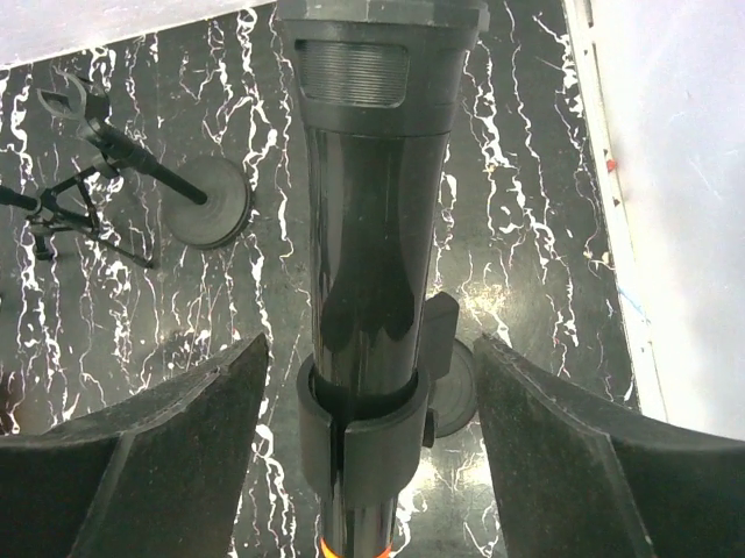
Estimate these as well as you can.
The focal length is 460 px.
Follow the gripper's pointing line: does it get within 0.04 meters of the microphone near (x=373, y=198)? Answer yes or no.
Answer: No.
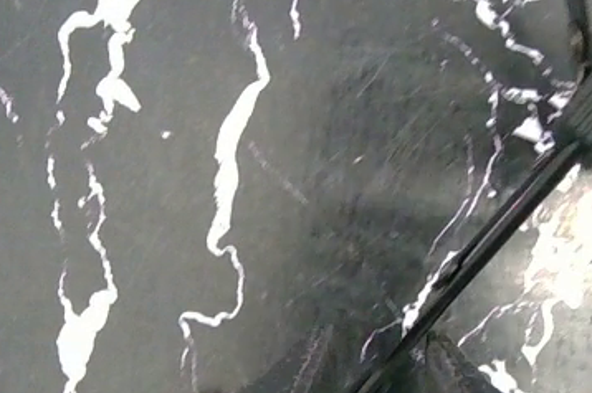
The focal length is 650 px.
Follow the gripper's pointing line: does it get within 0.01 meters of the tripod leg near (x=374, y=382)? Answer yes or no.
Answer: No.
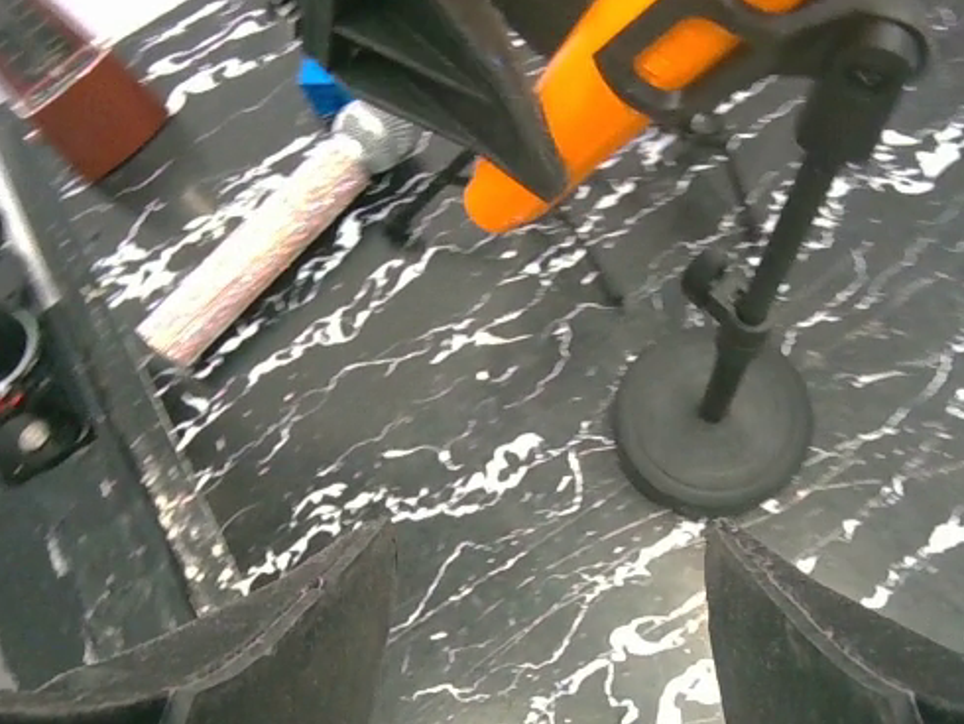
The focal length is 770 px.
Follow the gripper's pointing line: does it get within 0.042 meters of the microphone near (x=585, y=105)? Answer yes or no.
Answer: Yes.
